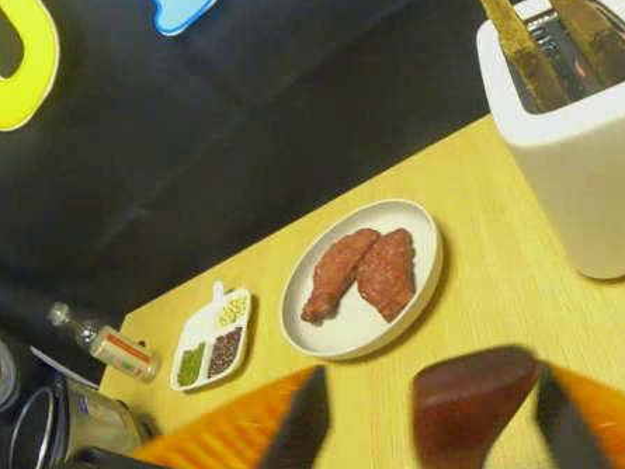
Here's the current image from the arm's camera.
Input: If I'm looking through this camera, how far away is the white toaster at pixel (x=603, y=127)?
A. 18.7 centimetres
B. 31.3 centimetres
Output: A
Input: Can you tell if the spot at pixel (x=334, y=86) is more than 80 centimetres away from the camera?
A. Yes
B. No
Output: B
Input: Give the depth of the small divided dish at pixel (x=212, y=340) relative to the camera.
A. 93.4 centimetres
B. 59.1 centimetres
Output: B
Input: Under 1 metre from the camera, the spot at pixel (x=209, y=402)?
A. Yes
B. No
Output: A
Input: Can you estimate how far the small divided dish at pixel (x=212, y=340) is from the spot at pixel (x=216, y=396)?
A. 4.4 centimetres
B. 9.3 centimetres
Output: B
